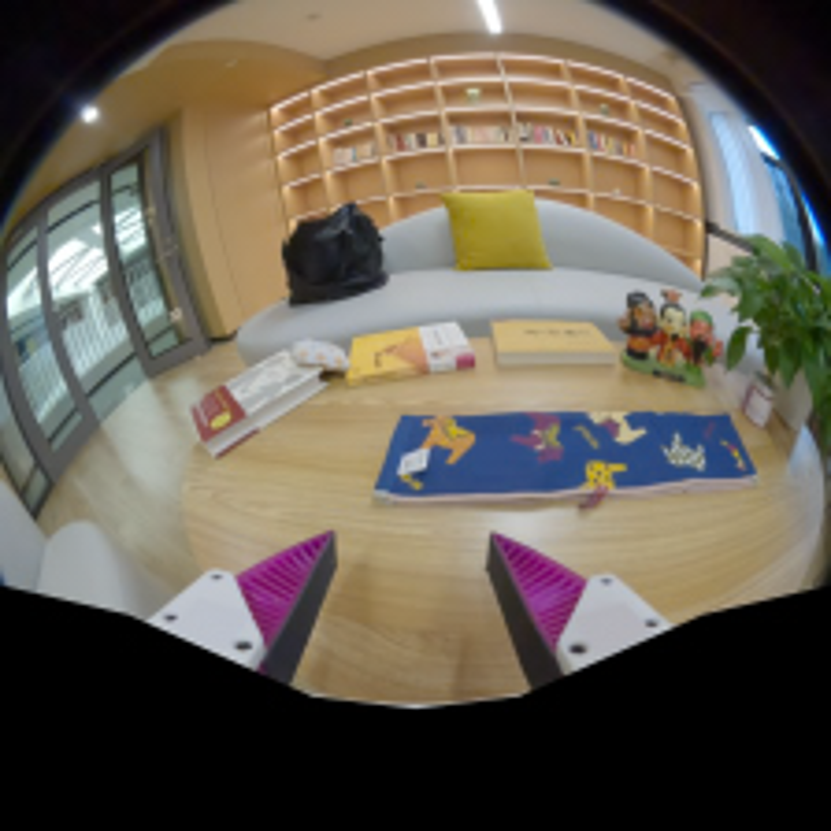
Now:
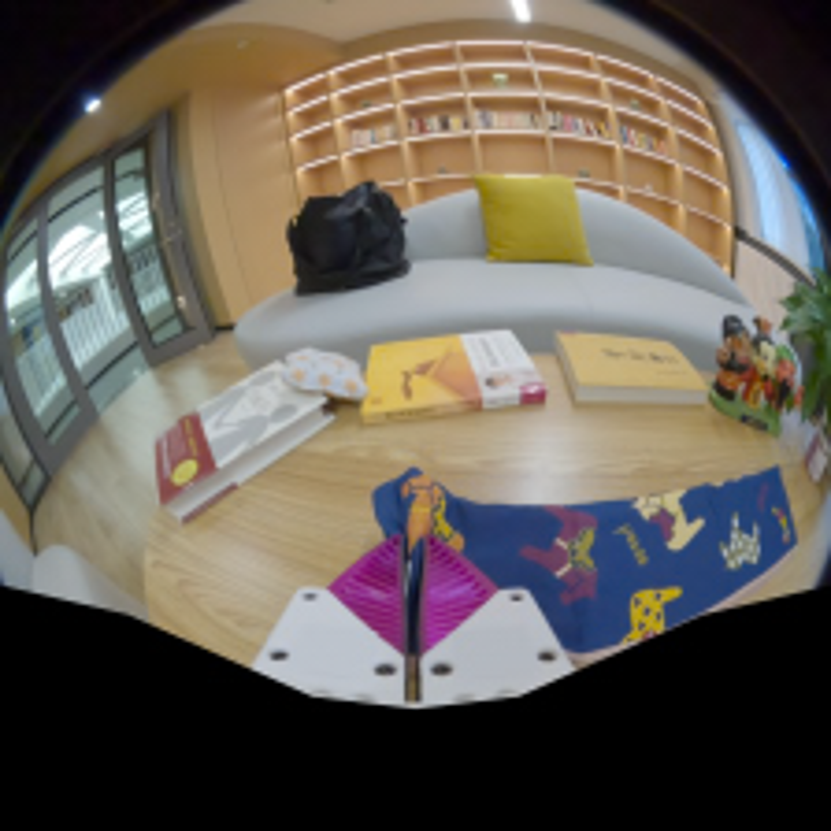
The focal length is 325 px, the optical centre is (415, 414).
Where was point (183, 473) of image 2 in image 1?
[219, 421]
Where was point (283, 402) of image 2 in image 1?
[292, 373]
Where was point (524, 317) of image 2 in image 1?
[482, 314]
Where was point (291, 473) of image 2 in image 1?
[298, 418]
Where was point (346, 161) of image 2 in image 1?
[330, 179]
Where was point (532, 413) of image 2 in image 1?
[465, 373]
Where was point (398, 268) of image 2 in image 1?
[377, 281]
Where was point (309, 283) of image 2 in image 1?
[301, 295]
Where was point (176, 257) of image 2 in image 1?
[172, 272]
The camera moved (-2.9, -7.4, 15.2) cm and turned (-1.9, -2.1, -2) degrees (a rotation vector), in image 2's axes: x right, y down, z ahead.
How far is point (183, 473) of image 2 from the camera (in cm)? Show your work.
Same point in image 1: (219, 421)
Lens distortion: too large to triangulate
Depth: about 26.8 cm
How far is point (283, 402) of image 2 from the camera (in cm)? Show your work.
Same point in image 1: (292, 373)
Lens distortion: too large to triangulate
Depth: about 34.0 cm
